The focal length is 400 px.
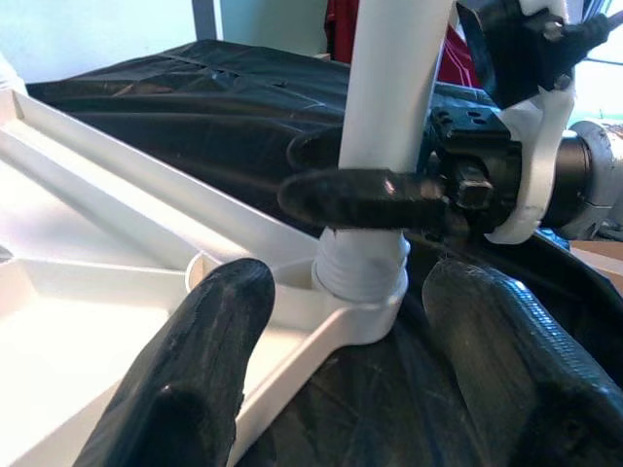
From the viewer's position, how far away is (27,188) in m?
0.279

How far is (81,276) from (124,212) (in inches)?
2.51

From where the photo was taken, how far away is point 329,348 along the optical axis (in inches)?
7.90

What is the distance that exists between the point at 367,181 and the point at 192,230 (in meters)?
0.157

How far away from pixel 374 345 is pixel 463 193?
0.311 ft

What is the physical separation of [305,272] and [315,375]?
5.9 centimetres

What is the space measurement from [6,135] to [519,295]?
359mm

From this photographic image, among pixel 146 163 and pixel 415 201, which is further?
pixel 146 163

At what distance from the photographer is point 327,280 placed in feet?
0.704

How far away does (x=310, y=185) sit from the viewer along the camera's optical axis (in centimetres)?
16.3

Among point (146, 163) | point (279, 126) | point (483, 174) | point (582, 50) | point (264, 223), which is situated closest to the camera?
point (582, 50)

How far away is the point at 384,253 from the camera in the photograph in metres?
0.203

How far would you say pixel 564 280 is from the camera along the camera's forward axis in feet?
0.789

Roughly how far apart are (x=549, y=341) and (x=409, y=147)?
0.122 metres

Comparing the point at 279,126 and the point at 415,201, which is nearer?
the point at 415,201

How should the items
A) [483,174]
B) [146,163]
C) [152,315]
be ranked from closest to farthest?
[483,174] → [152,315] → [146,163]

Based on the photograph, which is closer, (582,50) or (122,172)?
(582,50)

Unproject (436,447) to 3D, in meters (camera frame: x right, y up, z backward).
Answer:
(0.051, -0.090, -0.167)

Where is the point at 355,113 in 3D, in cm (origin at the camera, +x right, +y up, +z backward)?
(1.7, 5.2, -17.0)

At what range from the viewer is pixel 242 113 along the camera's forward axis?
0.421 m

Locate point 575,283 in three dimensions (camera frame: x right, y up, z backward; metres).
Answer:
(0.157, -0.029, -0.237)

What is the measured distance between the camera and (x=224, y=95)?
1.485 ft

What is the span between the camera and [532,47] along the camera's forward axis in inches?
5.75
